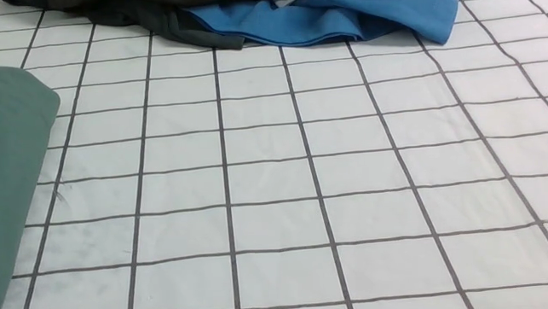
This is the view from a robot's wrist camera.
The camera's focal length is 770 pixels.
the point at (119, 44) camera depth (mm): 596
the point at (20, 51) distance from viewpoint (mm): 602
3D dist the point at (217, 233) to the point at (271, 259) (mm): 34
